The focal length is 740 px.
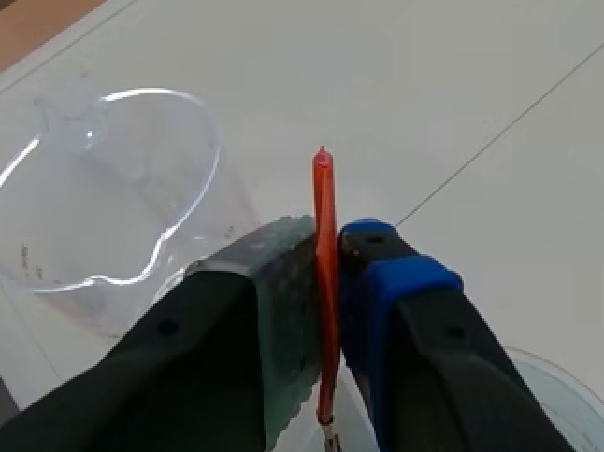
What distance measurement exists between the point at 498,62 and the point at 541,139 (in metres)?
0.056

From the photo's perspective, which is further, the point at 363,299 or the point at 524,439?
the point at 363,299

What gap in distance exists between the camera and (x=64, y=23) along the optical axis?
0.877 m

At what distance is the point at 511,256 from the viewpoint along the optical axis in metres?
0.310

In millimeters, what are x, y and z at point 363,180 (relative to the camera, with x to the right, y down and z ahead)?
(30, -22, 356)

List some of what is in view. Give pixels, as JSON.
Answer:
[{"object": "thin orange handle", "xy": [322, 208]}]

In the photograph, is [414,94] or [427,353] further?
[414,94]

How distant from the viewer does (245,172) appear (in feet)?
1.244

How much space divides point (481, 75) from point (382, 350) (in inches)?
11.61

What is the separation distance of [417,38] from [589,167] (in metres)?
0.127

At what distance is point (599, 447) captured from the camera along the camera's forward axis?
18.7 cm

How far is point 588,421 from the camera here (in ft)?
0.621

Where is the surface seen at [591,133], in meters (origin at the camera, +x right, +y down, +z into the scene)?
(0.136, -0.044, 0.331)

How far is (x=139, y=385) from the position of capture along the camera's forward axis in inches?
3.17

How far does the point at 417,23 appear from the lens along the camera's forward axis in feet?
1.324

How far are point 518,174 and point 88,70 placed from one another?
0.874ft

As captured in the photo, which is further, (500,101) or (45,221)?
(500,101)

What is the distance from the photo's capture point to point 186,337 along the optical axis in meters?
0.090
